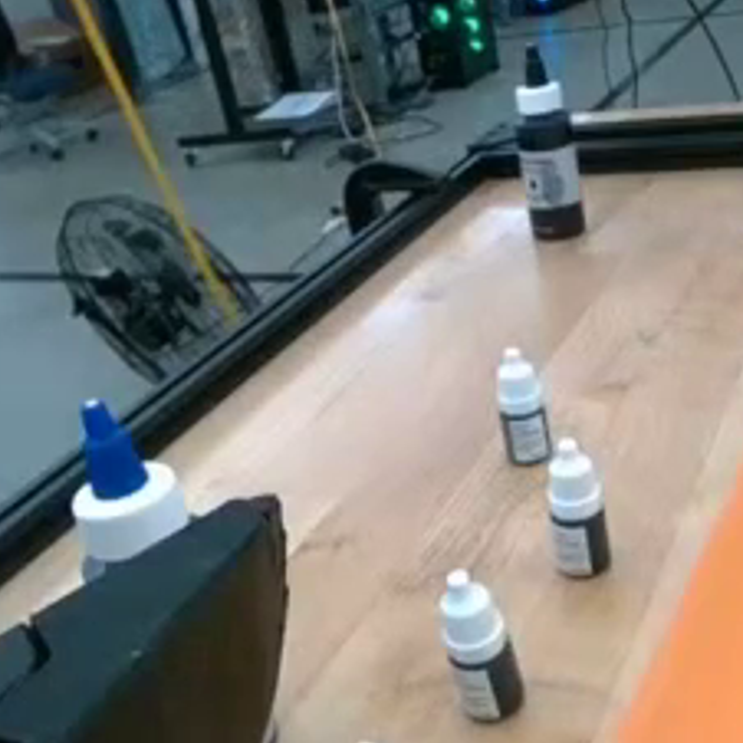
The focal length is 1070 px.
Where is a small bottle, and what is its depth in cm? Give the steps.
Position in the image: (573, 471)
Endpoints: (568, 438), (585, 578)
Size in pixels = sqrt((585 - 568)**2 + (578 - 438)**2) = 141 px
True size ~ 4.8 cm
Distance = focal length * true size / size in pixels = 1070 * 4.8 / 141 = 36.4 cm
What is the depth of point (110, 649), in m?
0.071
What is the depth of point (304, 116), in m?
4.580
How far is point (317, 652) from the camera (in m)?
0.353
